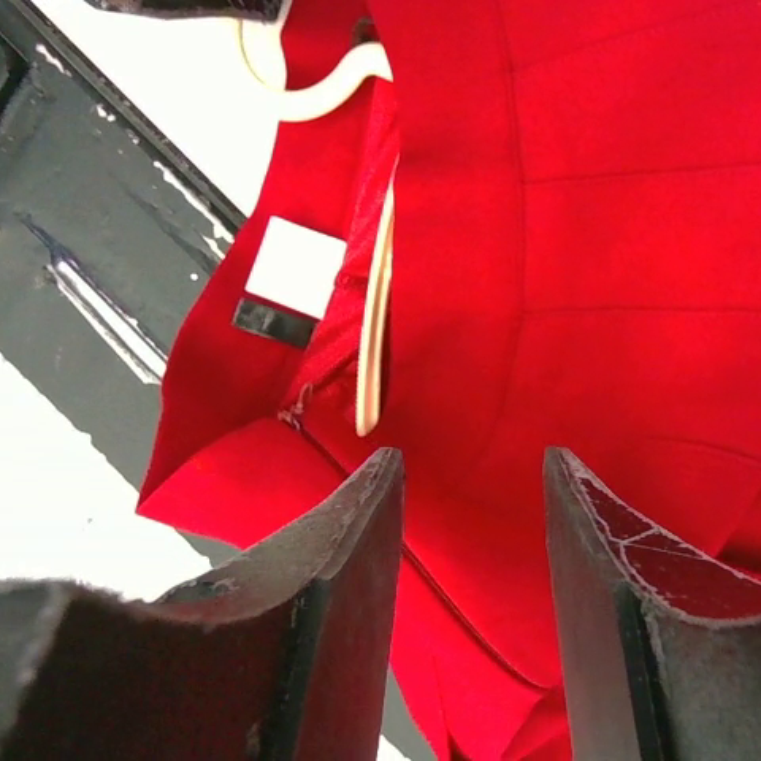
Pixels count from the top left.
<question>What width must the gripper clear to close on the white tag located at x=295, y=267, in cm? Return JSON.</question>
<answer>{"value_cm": 3.0}</answer>
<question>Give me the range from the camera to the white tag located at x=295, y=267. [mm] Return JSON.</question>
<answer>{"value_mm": 256}</answer>
